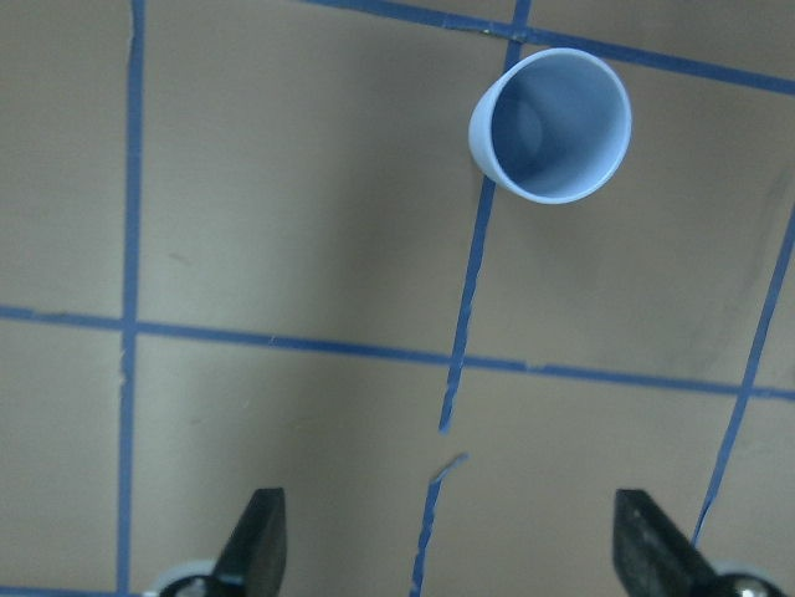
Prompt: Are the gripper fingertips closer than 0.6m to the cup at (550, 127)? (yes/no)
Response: yes

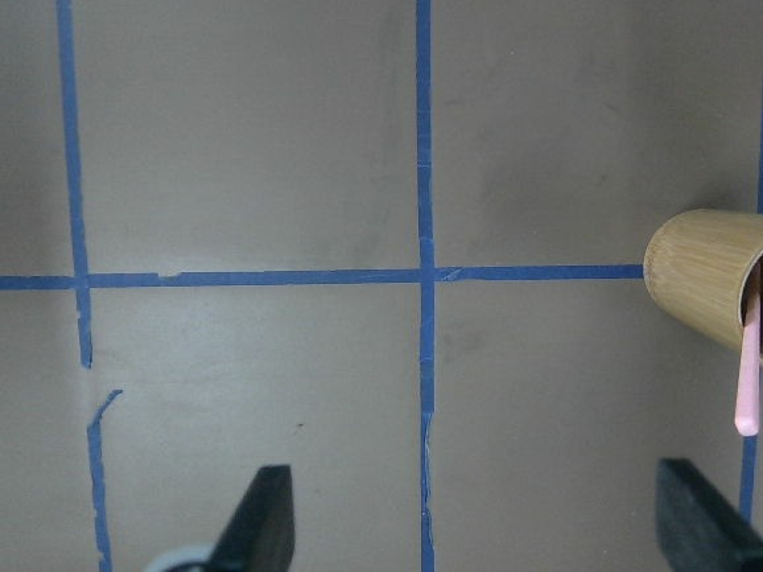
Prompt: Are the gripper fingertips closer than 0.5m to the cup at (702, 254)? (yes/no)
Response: yes

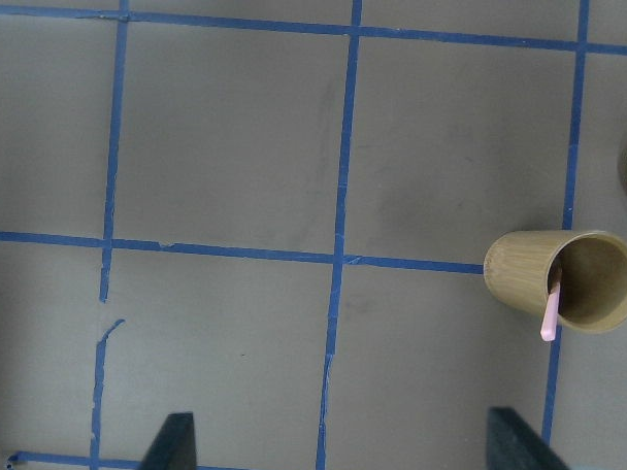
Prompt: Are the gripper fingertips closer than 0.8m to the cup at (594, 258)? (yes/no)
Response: yes

